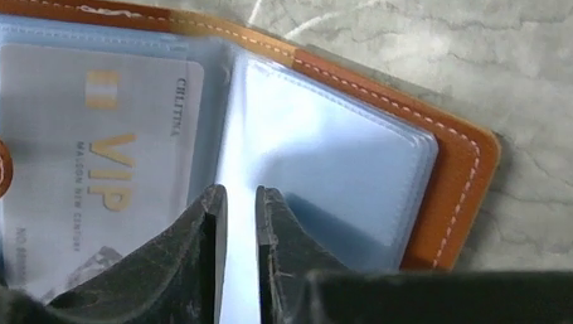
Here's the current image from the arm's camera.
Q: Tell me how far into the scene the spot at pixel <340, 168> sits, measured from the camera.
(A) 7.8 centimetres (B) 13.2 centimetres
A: (B)
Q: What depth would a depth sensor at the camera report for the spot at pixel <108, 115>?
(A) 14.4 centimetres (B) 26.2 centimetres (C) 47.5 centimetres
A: (A)
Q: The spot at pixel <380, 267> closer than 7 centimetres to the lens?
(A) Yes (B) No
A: (B)
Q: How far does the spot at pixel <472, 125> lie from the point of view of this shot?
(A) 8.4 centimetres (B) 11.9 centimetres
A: (B)
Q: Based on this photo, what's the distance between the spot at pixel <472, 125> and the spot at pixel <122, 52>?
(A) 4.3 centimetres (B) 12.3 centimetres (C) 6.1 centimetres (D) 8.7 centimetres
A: (D)
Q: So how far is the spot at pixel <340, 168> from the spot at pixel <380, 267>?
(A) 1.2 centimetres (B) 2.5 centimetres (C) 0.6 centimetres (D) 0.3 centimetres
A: (B)
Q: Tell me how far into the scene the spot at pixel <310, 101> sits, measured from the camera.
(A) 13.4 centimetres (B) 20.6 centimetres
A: (A)
